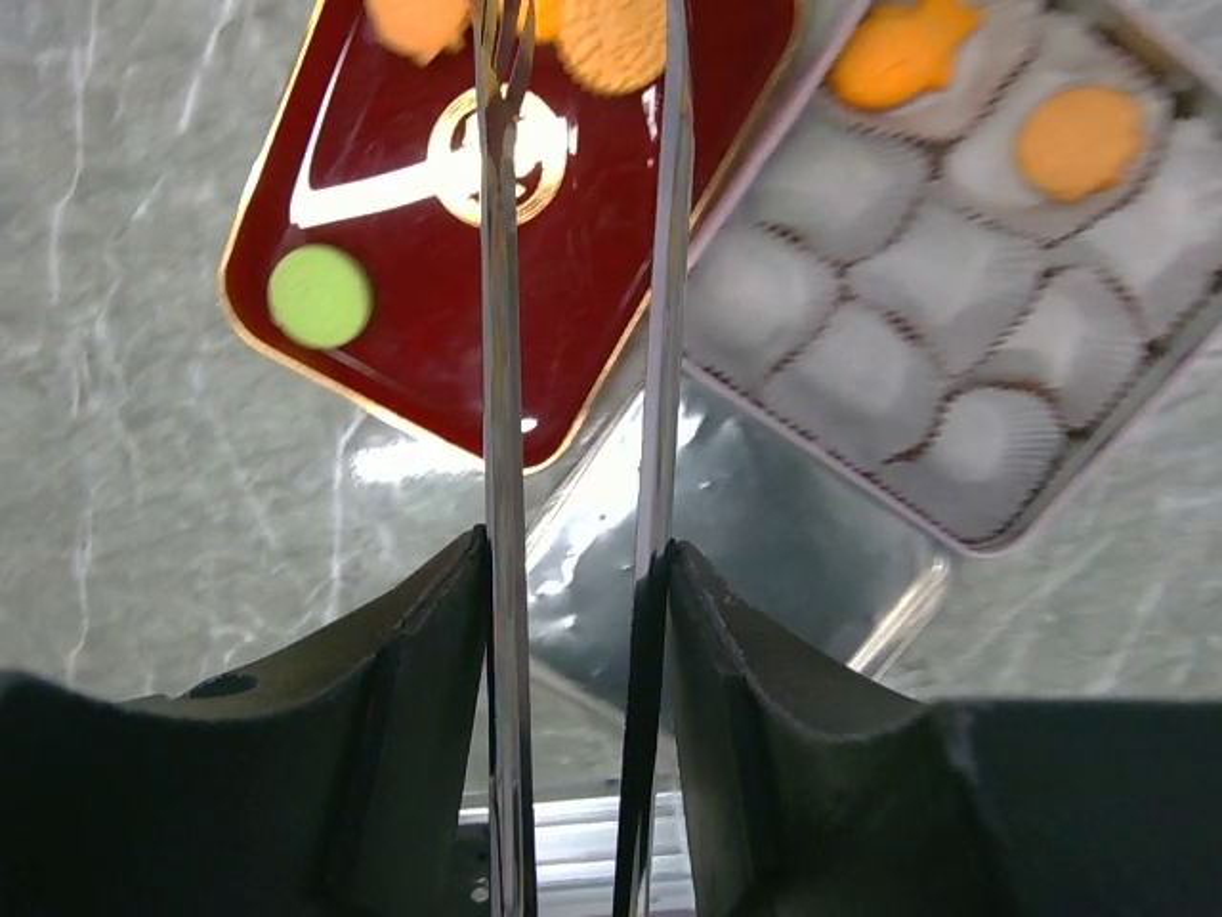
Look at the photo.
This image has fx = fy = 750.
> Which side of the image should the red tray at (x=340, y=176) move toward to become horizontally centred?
right
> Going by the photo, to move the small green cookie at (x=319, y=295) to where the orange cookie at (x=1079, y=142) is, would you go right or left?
right
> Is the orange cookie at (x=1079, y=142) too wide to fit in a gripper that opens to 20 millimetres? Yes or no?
yes
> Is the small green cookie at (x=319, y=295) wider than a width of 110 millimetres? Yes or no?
no
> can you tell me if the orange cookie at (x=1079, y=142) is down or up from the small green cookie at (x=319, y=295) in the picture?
up
